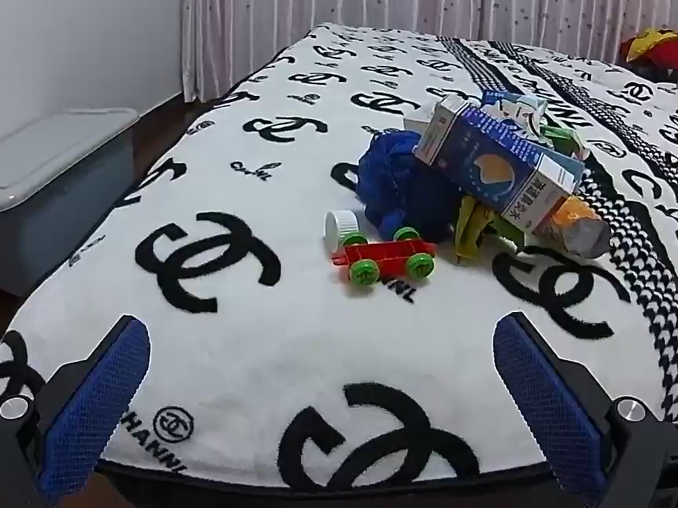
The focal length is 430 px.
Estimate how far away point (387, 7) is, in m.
2.20
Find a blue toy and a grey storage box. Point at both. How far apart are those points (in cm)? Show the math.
Blue toy: at (402, 192), depth ≈ 33.3 cm
Grey storage box: at (16, 207), depth ≈ 84.0 cm
Difference in the image plane ≈ 80.1 cm
Depth difference = 84.0 − 33.3 = 50.7 cm
Total distance = √(difference in the image plane² + depth difference²) = √(80.1² + 50.7²) = 94.8 cm
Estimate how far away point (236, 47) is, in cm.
241.8
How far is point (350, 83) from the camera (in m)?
0.79
